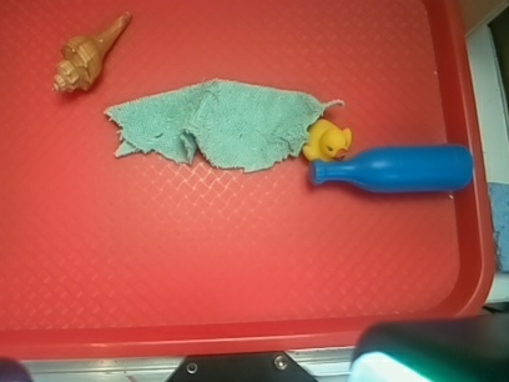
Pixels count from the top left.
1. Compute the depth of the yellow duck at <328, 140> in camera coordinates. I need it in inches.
11.5 in.
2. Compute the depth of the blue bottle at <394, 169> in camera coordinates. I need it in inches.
11.1 in.
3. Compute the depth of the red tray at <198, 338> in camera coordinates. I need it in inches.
11.0 in.
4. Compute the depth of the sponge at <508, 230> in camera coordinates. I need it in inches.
11.5 in.
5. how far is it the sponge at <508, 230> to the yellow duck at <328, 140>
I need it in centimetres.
15.0 cm.
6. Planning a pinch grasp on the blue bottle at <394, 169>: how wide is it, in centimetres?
3.2 cm.
